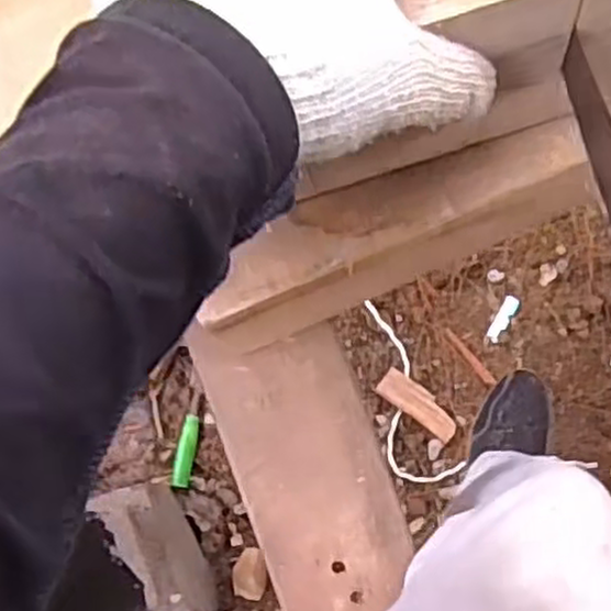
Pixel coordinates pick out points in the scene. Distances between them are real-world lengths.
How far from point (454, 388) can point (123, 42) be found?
1.036 m

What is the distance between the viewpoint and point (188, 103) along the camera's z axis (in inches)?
10.14

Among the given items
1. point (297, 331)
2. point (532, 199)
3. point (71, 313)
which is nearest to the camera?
point (71, 313)

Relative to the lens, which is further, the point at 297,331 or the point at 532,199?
the point at 297,331

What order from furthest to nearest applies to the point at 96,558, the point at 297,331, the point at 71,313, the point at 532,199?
1. the point at 96,558
2. the point at 297,331
3. the point at 532,199
4. the point at 71,313

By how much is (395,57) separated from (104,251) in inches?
4.95

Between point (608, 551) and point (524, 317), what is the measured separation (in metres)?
0.853

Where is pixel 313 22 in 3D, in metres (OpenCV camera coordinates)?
(0.006, -0.094, 0.308)

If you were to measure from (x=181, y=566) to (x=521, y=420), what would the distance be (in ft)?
1.838

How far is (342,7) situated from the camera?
1.013 feet

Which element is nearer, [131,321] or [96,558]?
[131,321]

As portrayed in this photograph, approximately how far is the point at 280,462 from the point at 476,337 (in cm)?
81.0

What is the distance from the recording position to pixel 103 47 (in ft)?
0.874

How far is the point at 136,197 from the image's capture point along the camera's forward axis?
250 millimetres

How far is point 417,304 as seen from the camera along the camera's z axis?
4.193 feet

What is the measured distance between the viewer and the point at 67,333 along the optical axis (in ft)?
0.800

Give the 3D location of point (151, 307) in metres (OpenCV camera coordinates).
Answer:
(-0.046, 0.003, 0.265)

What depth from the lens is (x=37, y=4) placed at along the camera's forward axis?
35.0 centimetres

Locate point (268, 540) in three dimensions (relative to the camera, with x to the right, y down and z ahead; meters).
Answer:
(-0.023, 0.144, 0.489)

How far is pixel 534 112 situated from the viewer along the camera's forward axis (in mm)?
426

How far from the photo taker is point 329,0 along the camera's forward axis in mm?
310
